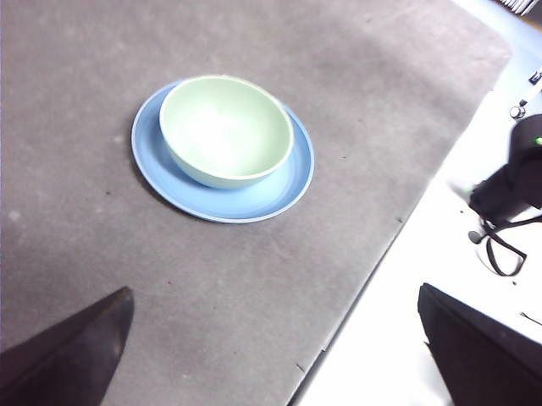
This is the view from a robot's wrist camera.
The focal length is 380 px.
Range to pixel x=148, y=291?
Approx. 34.3 cm.
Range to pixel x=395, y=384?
Approx. 36.6 cm.
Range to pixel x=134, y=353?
Approx. 31.5 cm.
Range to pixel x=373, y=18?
Approx. 71.2 cm.
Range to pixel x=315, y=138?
Approx. 50.8 cm.
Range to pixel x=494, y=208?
Approx. 48.6 cm.
